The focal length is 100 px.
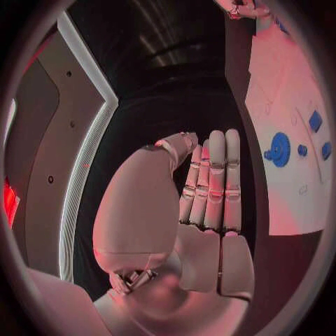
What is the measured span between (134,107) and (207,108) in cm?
81.5

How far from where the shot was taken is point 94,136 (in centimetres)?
101.5

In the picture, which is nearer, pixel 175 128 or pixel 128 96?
pixel 175 128

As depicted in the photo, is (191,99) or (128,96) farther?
(128,96)

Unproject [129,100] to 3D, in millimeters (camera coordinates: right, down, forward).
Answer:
(-537, -743, 1112)

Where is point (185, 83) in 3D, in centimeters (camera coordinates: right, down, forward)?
(17.4, -73.0, 86.6)

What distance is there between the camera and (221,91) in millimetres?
707

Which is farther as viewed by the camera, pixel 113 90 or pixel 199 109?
pixel 113 90

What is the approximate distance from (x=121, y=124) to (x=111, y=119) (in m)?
0.29

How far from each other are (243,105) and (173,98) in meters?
0.70

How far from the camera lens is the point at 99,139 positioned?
106.6 cm

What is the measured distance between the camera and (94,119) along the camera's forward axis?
1.01 meters

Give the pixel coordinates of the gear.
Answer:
(280,149)

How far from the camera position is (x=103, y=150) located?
38.67 inches

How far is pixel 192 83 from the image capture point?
0.84 m

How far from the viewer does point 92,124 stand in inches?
39.59

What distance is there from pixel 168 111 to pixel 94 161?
3.356 ft

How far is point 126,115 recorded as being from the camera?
1026 millimetres
